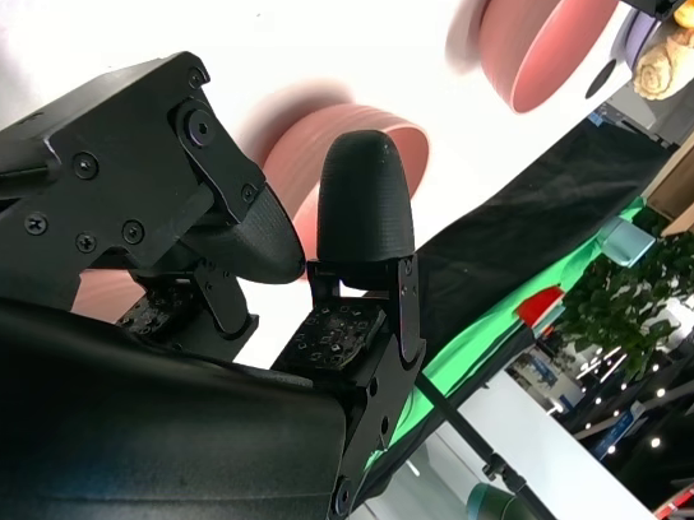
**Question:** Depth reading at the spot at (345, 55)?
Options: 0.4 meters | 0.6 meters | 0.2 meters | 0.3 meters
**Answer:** 0.3 meters

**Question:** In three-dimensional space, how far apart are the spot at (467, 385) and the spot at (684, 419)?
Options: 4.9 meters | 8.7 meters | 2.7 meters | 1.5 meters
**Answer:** 4.9 meters

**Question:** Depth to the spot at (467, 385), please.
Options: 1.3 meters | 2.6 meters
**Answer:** 1.3 meters

